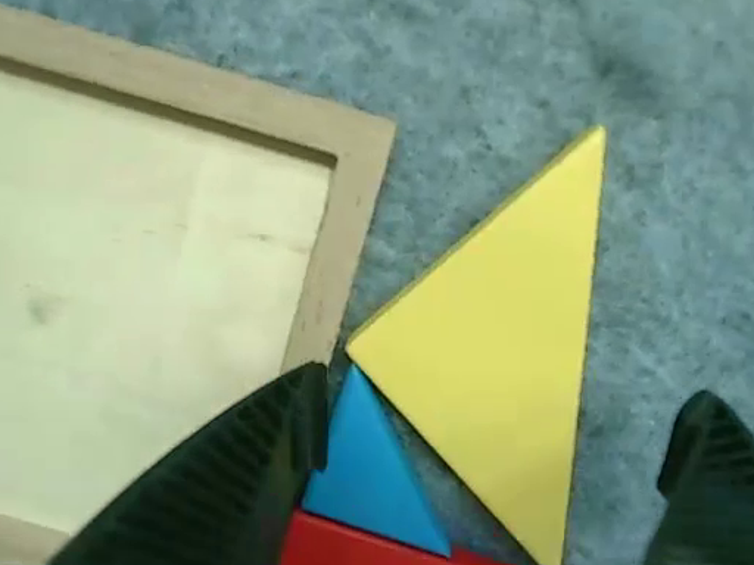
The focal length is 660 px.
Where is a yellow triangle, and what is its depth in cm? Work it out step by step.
Pixel: (474, 352)
Edges: (360, 328), (584, 352)
Size in the image = sqrt((584 - 360)^2 + (352 - 328)^2) = 225 px
True size: about 4.5 cm
Depth = focal length * true size / size in the image = 660 * 4.5 / 225 = 13.2 cm
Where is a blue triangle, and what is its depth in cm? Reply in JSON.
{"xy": [367, 489], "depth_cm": 13.8}
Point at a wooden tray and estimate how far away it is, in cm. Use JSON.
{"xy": [124, 227], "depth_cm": 13.7}
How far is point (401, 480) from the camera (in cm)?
13.7
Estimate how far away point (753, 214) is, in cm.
13.6
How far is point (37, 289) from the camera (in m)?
0.140
